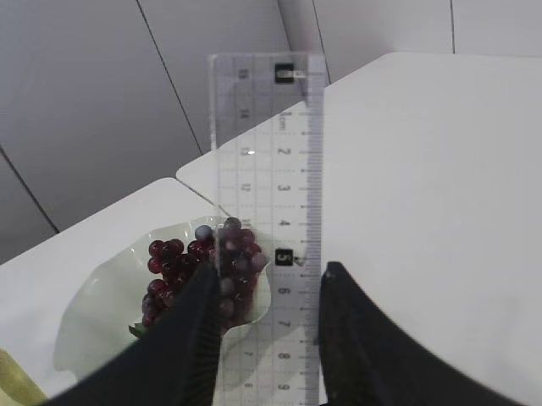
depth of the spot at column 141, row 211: 0.674 meters
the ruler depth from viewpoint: 0.116 meters
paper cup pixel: Not found
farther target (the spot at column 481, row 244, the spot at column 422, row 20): The spot at column 422, row 20
